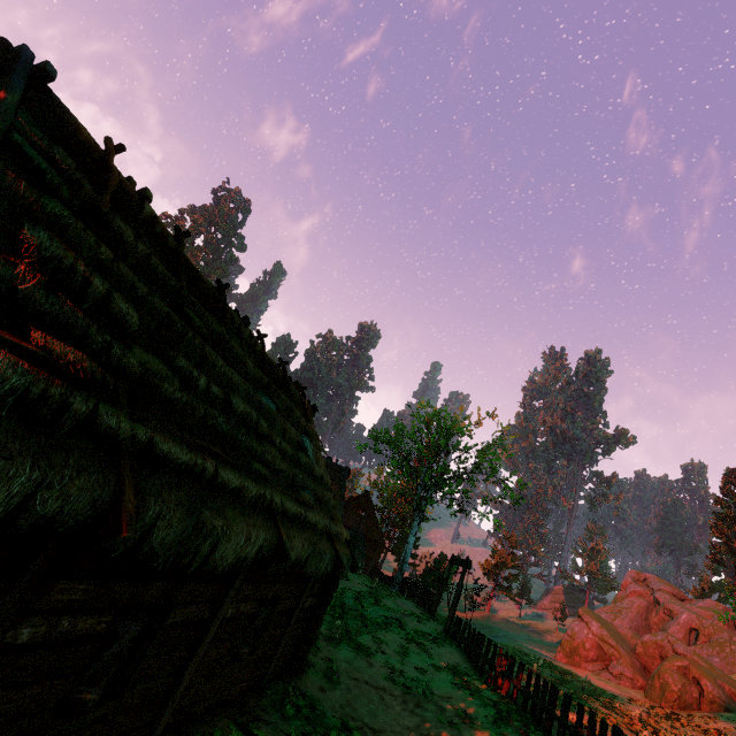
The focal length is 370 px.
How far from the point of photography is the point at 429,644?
1662 centimetres

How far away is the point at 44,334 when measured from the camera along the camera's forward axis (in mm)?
3572

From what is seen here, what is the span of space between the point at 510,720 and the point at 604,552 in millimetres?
67781

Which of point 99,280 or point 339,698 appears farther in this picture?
point 339,698

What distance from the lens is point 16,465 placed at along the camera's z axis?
300 centimetres

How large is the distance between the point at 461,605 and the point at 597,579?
2465 centimetres

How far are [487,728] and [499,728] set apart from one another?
351 millimetres

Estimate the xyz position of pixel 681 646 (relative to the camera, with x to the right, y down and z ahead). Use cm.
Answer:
(2551, 2270, 2995)

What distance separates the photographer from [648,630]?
39.9m

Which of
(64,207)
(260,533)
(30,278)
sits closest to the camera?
(30,278)

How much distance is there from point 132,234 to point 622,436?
308 feet

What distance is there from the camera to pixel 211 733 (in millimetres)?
6637

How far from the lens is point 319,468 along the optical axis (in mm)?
12367

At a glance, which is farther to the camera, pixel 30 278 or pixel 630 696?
pixel 630 696

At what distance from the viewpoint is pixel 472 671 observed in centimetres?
1516

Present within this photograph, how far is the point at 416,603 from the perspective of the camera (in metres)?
25.4

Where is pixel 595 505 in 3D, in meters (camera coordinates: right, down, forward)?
(46.64, 28.22, 75.56)

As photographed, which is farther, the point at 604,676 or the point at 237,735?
the point at 604,676

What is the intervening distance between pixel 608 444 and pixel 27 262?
95.8 m

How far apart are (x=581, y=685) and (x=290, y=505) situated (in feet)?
90.9

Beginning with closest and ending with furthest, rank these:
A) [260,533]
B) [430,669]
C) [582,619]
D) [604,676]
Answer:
[260,533] → [430,669] → [604,676] → [582,619]

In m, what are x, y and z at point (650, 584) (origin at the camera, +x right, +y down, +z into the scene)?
(35.19, 27.02, 45.88)

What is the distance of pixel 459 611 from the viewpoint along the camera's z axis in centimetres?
5153
